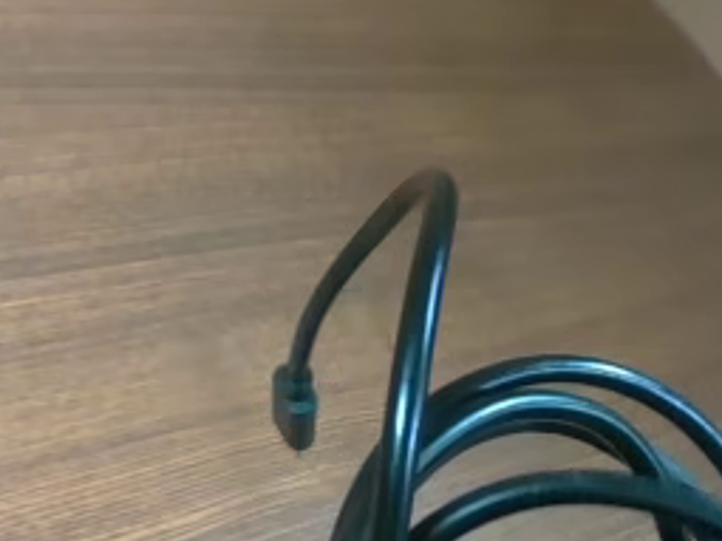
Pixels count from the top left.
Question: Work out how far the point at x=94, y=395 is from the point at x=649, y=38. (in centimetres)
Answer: about 63.9 cm

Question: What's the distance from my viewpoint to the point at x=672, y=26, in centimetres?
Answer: about 89.2 cm

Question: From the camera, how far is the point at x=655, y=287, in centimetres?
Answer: about 63.8 cm

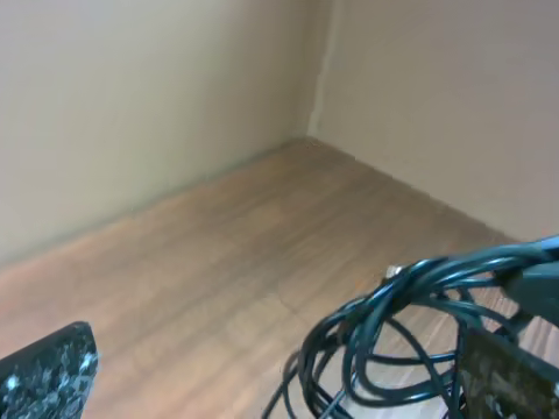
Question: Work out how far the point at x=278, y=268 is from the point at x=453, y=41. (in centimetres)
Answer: about 55.1 cm

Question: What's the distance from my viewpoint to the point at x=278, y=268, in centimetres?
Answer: about 62.9 cm

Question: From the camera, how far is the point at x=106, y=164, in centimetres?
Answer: about 61.7 cm

